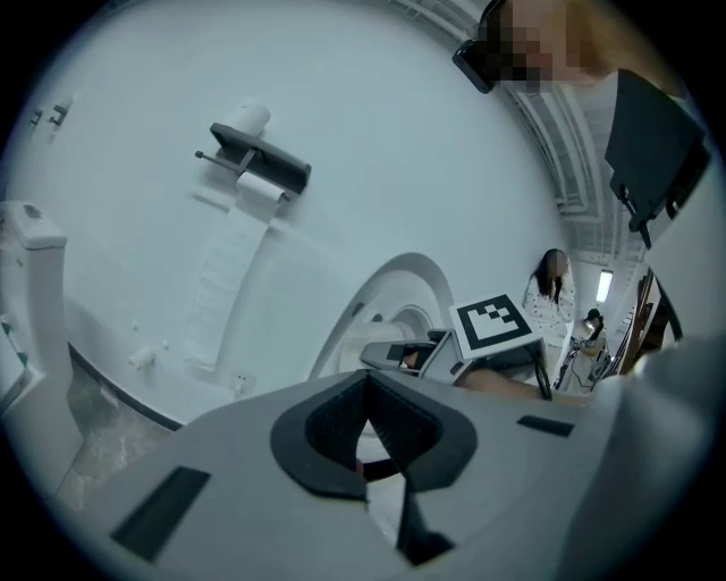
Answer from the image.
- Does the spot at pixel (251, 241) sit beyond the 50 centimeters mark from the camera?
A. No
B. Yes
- A.
